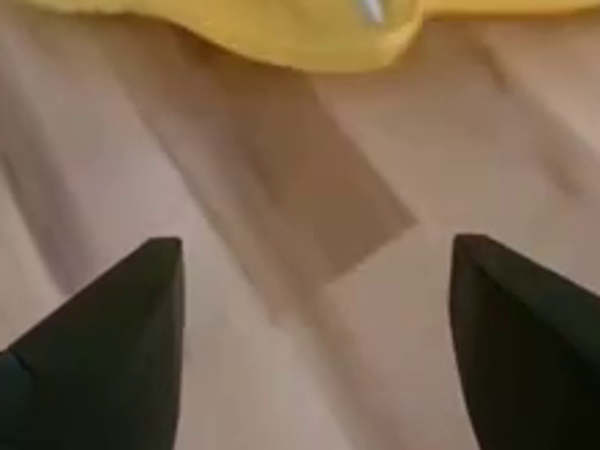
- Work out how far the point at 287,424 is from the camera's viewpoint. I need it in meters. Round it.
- 0.21 m.
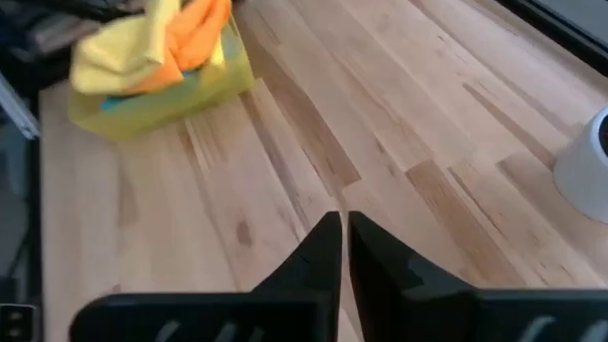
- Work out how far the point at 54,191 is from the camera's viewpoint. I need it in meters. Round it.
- 0.47 m.
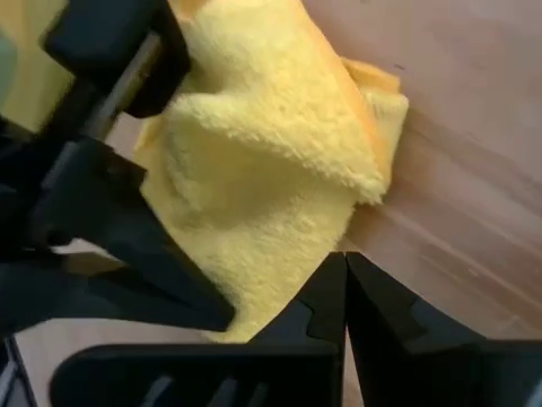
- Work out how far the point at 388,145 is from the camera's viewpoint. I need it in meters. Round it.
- 0.12 m.
